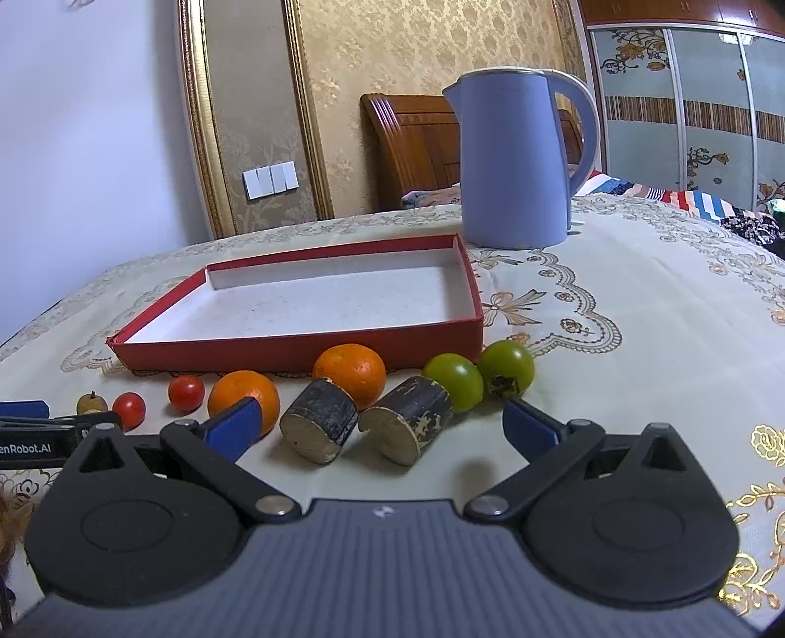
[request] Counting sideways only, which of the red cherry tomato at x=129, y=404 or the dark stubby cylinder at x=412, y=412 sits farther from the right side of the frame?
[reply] The red cherry tomato
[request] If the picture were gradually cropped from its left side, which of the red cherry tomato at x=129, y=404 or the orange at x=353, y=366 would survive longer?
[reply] The orange
